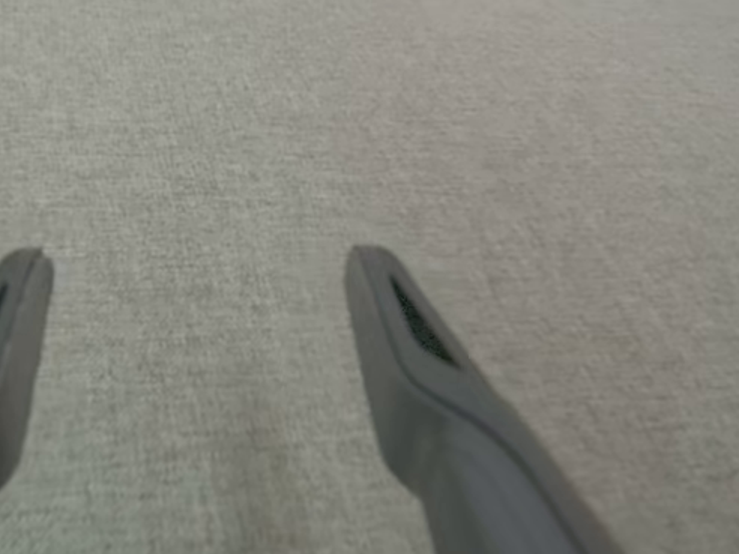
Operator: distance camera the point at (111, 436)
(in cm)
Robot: approximately 12.6 cm
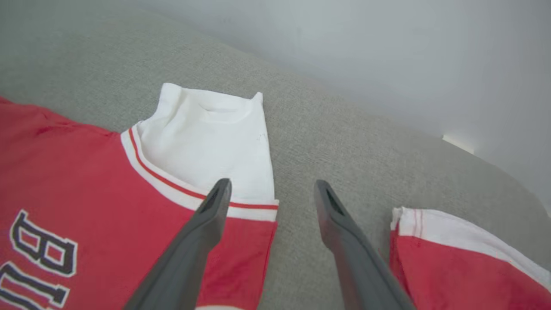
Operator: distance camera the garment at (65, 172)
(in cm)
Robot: approximately 17.7 cm
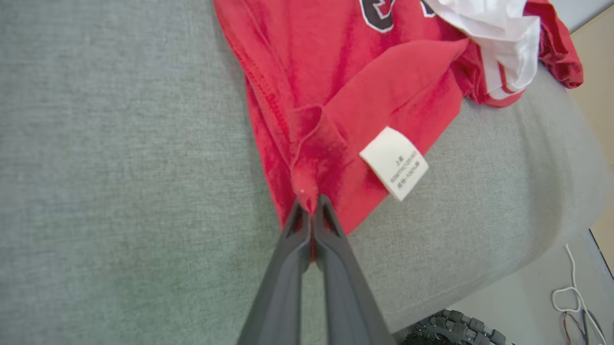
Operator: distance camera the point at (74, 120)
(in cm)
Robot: approximately 9.3 cm
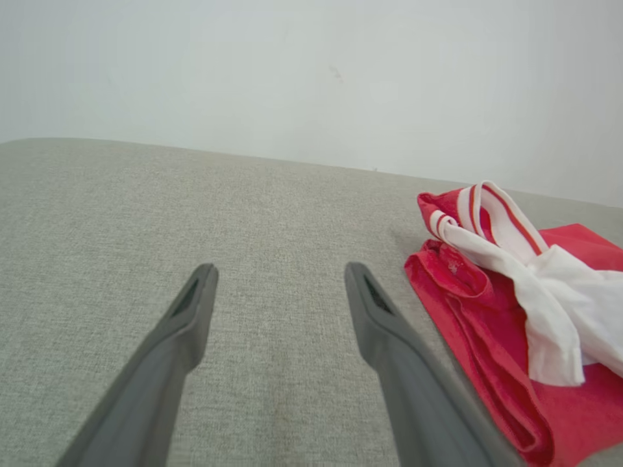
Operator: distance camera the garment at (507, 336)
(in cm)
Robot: approximately 20.8 cm
